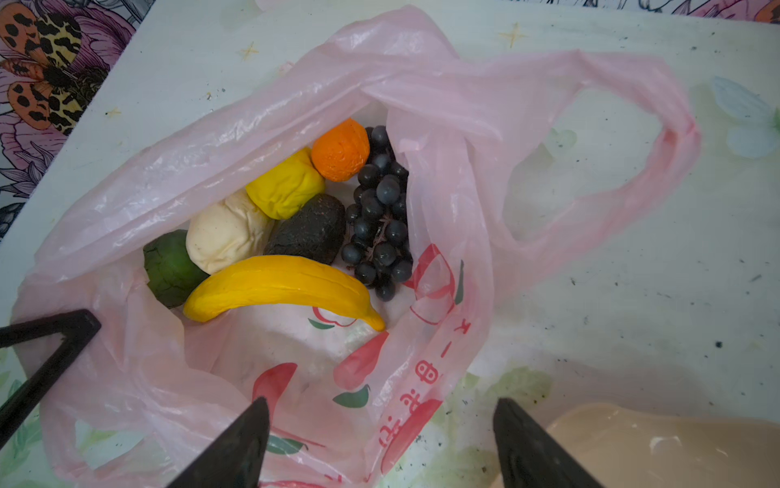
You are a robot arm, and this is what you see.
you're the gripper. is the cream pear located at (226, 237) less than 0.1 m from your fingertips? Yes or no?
no
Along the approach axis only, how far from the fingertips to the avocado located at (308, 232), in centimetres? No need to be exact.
about 15 cm
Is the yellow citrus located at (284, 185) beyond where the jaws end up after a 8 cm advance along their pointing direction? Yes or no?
yes
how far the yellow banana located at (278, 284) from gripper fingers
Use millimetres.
about 121 mm
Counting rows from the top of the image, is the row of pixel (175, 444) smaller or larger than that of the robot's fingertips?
larger
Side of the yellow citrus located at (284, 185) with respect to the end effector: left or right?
left
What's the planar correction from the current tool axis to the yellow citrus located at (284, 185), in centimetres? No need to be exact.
left by 8 cm and up by 3 cm
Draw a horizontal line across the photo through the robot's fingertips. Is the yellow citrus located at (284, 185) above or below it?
above
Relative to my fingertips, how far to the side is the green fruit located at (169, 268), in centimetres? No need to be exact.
left by 18 cm
